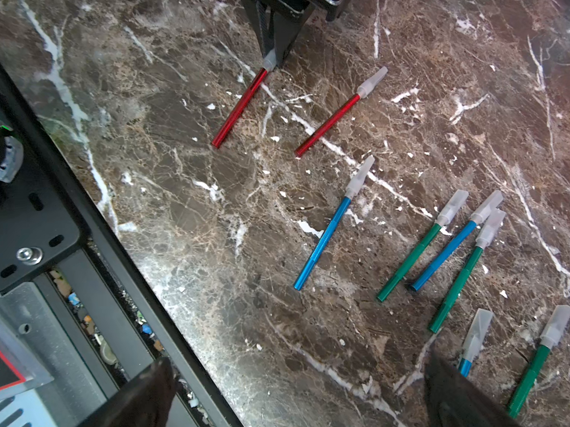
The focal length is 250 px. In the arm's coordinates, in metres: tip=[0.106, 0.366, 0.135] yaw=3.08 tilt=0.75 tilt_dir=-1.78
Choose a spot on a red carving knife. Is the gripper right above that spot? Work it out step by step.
Red carving knife: pixel (238, 109)
Where the gripper would land: (277, 332)
Offset right in the image ≈ -0.044 m
Offset up in the image ≈ 0.194 m
Image right, in the arm's axes = (cos(yaw), sin(yaw)) = (cos(3.08), sin(3.08)) = (-0.998, 0.062)
Image up, in the arm's axes = (-sin(yaw), cos(yaw)) = (-0.062, -0.998)
Move = offset right * image right + offset up * image up = -0.044 * (-0.998, 0.062) + 0.194 * (-0.062, -0.998) = (0.032, -0.196) m
Target = tip + move = (0.106, 0.366) + (0.032, -0.196) = (0.138, 0.170) m
Distance to move = sqrt(0.032^2 + (-0.196)^2) = 0.199 m
Lined up (within 0.02 m)? 0.199 >= 0.02, so no
